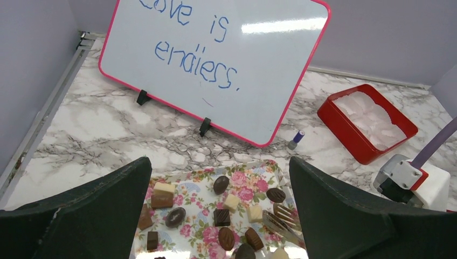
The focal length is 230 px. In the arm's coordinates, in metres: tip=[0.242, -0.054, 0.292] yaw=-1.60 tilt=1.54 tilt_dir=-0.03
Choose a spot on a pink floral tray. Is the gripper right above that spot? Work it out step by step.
Pink floral tray: pixel (187, 241)
Going straight down, the gripper lands at: (189, 253)
Error right in the image ≈ -0.003 m
Error up in the image ≈ 0.017 m
Image right, in the arm's axes = (cos(yaw), sin(yaw)) = (cos(-1.60), sin(-1.60)) = (-0.029, -1.000)
Image up, in the arm's axes = (-sin(yaw), cos(yaw)) = (1.000, -0.029)
Move = error right × image right + error up × image up = -0.003 × (-0.029, -1.000) + 0.017 × (1.000, -0.029) = (0.017, 0.003) m
Goal = tip + move = (0.242, -0.054) + (0.017, 0.003) = (0.259, -0.051) m
Distance to move = √(0.017² + 0.003²) = 0.017 m
Lined up (within 0.02 m)? 0.017 < 0.02, so yes
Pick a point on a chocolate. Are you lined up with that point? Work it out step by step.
Chocolate: pixel (177, 215)
Going straight down, the gripper lands at: (189, 253)
Error right in the image ≈ -0.025 m
Error up in the image ≈ 0.050 m
Image right, in the arm's axes = (cos(yaw), sin(yaw)) = (cos(-1.60), sin(-1.60)) = (-0.029, -1.000)
Image up, in the arm's axes = (-sin(yaw), cos(yaw)) = (1.000, -0.029)
Move = error right × image right + error up × image up = -0.025 × (-0.029, -1.000) + 0.050 × (1.000, -0.029) = (0.051, 0.024) m
Goal = tip + move = (0.242, -0.054) + (0.051, 0.024) = (0.293, -0.030) m
Distance to move = √(0.051² + 0.024²) = 0.056 m
Lined up (within 0.02 m)? 0.056 ≥ 0.02, so no
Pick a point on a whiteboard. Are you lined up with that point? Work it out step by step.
Whiteboard: pixel (216, 55)
Going straight down, the gripper lands at: (189, 253)
Error right in the image ≈ 0.011 m
Error up in the image ≈ 0.338 m
Image right, in the arm's axes = (cos(yaw), sin(yaw)) = (cos(-1.60), sin(-1.60)) = (-0.029, -1.000)
Image up, in the arm's axes = (-sin(yaw), cos(yaw)) = (1.000, -0.029)
Move = error right × image right + error up × image up = 0.011 × (-0.029, -1.000) + 0.338 × (1.000, -0.029) = (0.338, -0.021) m
Goal = tip + move = (0.242, -0.054) + (0.338, -0.021) = (0.580, -0.075) m
Distance to move = √(0.338² + (-0.021)²) = 0.339 m
Lined up (within 0.02 m)? 0.339 ≥ 0.02, so no
